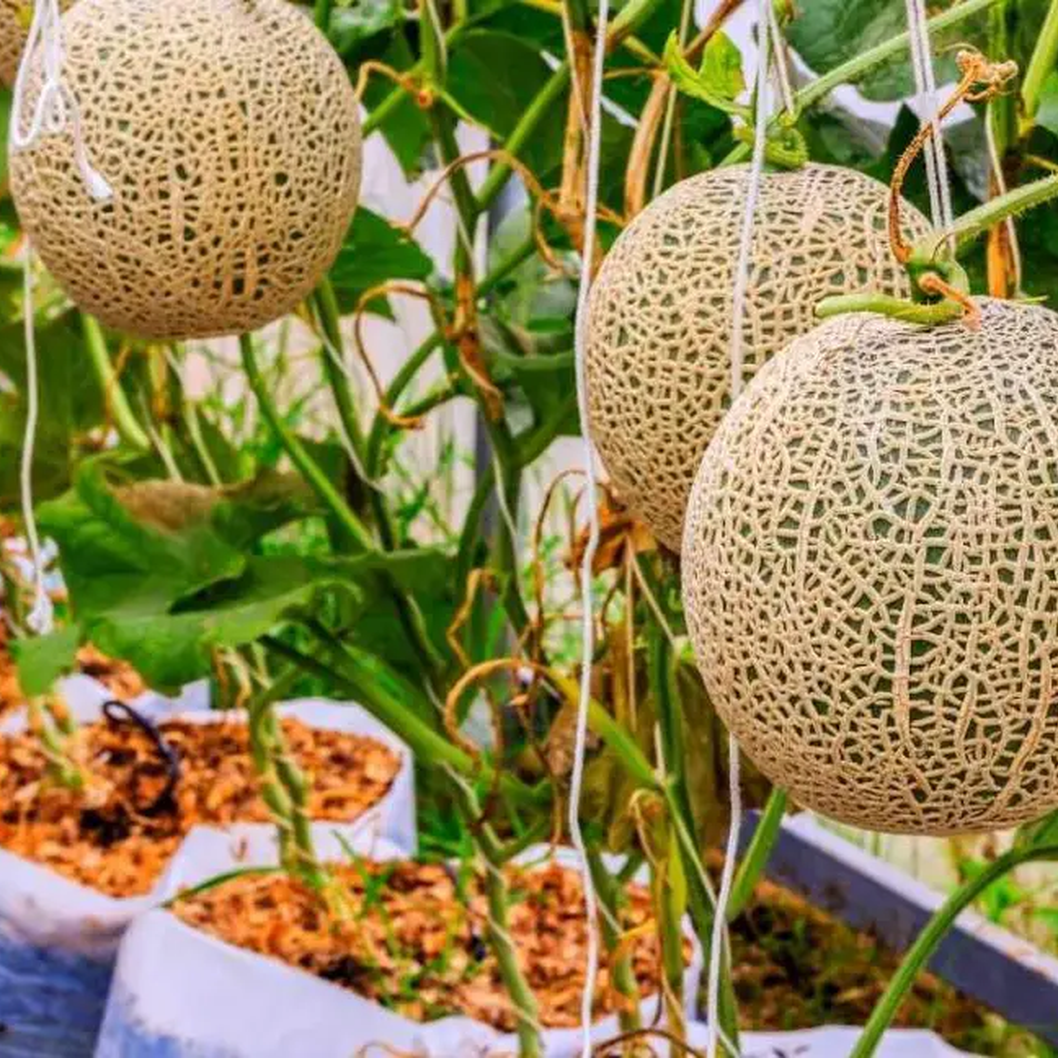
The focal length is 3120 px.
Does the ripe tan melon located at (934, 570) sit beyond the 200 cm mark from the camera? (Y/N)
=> N
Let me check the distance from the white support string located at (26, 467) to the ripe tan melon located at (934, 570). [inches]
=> Approximately 18.9 in.
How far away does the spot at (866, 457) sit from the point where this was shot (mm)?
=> Depth: 829 mm.
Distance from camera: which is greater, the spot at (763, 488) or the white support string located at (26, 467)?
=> My answer is the white support string located at (26, 467).
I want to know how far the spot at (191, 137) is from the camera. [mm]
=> The spot at (191, 137) sits about 1086 mm away.
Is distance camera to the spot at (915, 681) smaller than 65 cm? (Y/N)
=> N
